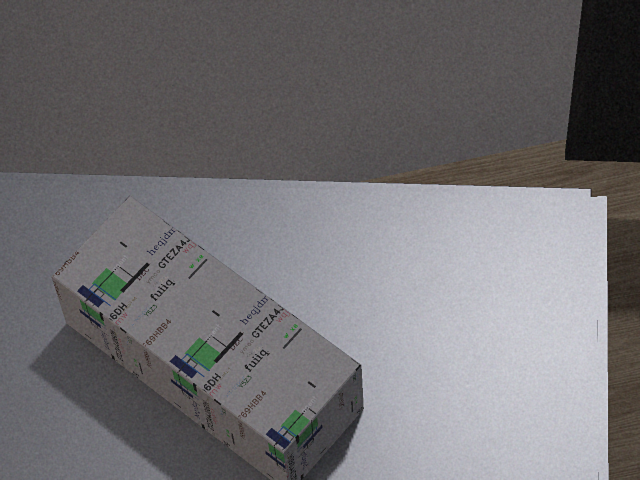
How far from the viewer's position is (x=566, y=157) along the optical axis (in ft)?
6.200

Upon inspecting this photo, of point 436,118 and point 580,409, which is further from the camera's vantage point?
point 436,118

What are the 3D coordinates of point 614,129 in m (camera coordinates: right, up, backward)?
(0.240, 0.090, -1.844)

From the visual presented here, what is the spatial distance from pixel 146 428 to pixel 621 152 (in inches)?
21.45

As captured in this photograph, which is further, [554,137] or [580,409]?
[554,137]

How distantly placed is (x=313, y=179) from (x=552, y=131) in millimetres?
328

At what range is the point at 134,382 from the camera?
60.79 inches

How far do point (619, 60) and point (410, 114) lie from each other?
4.297 ft

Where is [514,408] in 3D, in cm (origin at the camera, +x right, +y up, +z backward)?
(13.1, -11.4, -152.4)

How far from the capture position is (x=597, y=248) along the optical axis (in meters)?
1.578

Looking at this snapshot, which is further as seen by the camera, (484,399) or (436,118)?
(436,118)

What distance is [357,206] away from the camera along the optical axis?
1.601 meters

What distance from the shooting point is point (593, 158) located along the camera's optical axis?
1889mm

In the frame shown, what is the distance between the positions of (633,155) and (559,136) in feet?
3.789

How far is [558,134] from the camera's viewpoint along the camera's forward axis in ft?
9.948

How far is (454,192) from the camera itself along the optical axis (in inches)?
63.50

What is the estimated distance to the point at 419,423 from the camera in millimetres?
1522
